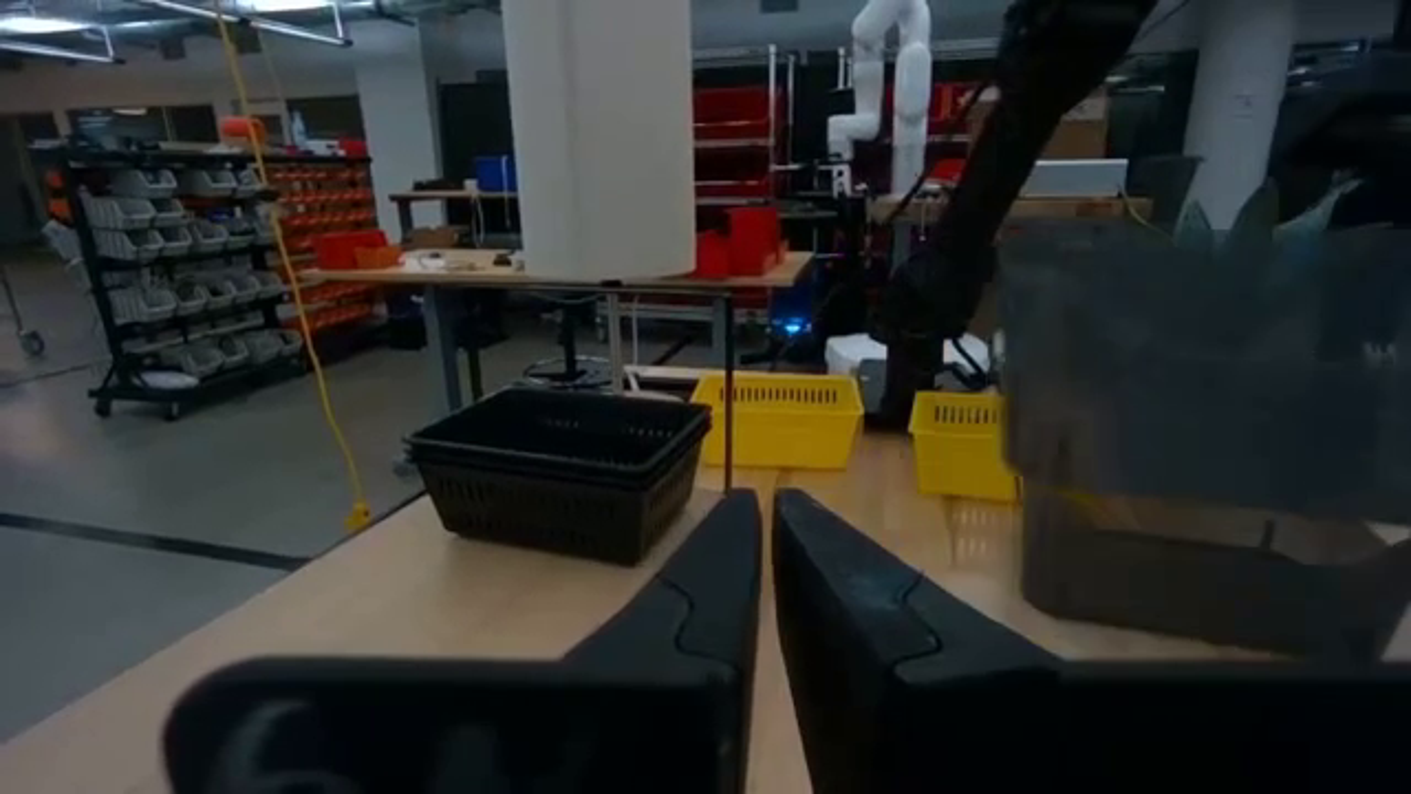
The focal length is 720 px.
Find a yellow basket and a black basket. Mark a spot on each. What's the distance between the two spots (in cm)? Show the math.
Yellow basket: pixel (962, 470), depth ≈ 60.6 cm
Black basket: pixel (501, 464), depth ≈ 46.9 cm
Gap across the image ≈ 35.2 cm
Depth gap = 60.6 - 46.9 = 13.7 cm
Straight-line distance = √(gap across the image² + depth gap²) = √(35.2² + 13.7²) = 37.8 cm
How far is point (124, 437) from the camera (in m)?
2.836
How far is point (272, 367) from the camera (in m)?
3.552
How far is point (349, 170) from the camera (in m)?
3.842
